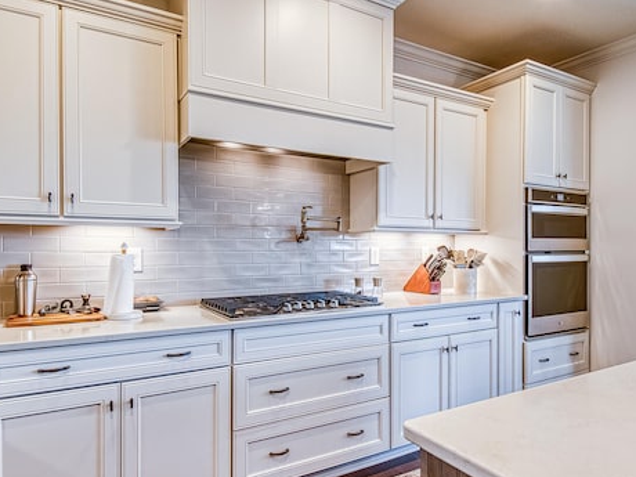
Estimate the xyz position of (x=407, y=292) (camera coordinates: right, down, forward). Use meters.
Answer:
(0.63, 0.39, 3.19)

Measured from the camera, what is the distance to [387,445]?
2436 millimetres

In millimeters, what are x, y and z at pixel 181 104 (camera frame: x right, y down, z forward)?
(-650, -637, 2151)

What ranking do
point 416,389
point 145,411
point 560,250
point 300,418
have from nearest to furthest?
1. point 145,411
2. point 300,418
3. point 416,389
4. point 560,250

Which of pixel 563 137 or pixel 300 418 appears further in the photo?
pixel 563 137

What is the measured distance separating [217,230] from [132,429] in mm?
1170

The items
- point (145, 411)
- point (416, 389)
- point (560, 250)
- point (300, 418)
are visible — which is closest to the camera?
point (145, 411)

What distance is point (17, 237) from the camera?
82.1 inches

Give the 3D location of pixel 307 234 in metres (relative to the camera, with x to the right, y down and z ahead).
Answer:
(-0.07, -0.02, 2.89)

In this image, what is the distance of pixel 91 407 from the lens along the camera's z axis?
1696mm

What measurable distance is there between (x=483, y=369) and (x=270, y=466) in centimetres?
150

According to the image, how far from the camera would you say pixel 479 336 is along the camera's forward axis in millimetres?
2807

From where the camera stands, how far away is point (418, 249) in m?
3.37

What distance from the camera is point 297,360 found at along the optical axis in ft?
7.06

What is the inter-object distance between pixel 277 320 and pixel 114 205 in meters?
0.91

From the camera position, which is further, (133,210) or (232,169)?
(232,169)

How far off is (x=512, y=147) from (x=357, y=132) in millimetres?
1245

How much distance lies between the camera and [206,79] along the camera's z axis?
2093mm

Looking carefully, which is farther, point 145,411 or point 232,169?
point 232,169

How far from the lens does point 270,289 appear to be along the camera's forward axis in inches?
108

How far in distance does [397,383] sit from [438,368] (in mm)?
320

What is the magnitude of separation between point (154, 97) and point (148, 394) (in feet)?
4.41

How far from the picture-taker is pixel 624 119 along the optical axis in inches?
125
